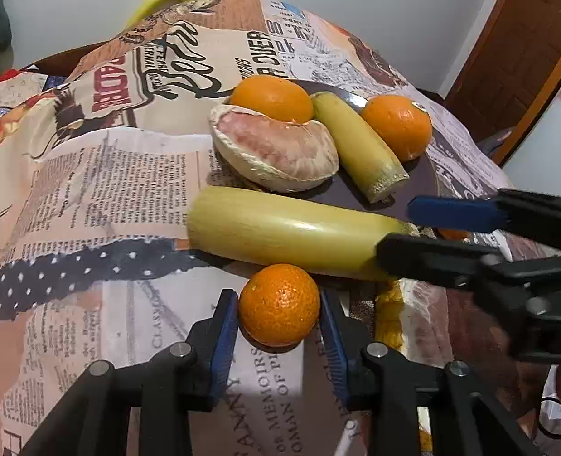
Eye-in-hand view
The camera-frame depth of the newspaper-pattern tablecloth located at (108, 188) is 14.9 centimetres.
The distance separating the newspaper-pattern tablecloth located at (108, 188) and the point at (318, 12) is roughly 159.7 centimetres.
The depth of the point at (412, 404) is 5.3 centimetres.
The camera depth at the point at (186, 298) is 12.5 centimetres.
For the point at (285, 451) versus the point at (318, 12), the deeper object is the point at (318, 12).
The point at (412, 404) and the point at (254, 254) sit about 9.2 centimetres from each other.
